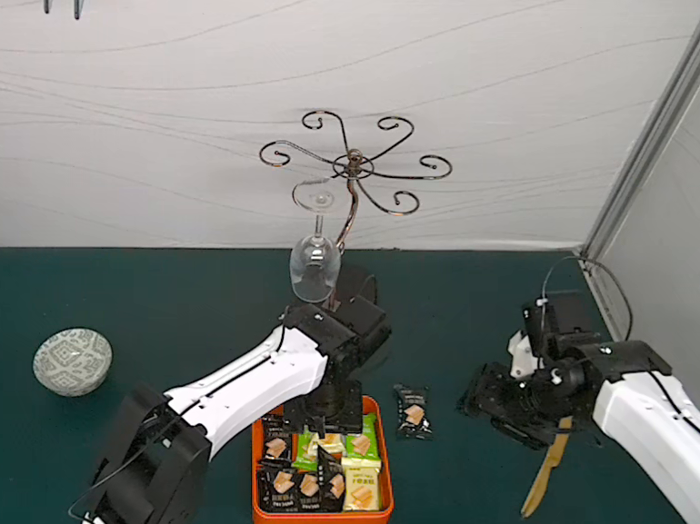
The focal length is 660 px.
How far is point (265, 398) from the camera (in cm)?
64.5
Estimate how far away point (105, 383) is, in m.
1.023
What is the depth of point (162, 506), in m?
0.568
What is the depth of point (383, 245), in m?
1.267
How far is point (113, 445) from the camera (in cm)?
59.8
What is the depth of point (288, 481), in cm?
91.5
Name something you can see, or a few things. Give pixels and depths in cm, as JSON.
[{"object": "black cookie packet", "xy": [324, 487], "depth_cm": 90.3}, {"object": "black cookie packet in box", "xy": [278, 485], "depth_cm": 90.7}, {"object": "clear wine glass", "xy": [313, 268], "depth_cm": 91.4}, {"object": "metal glass holder stand", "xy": [343, 319], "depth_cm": 78.9}]
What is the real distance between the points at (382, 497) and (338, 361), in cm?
27.7
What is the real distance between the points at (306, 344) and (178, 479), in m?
0.205
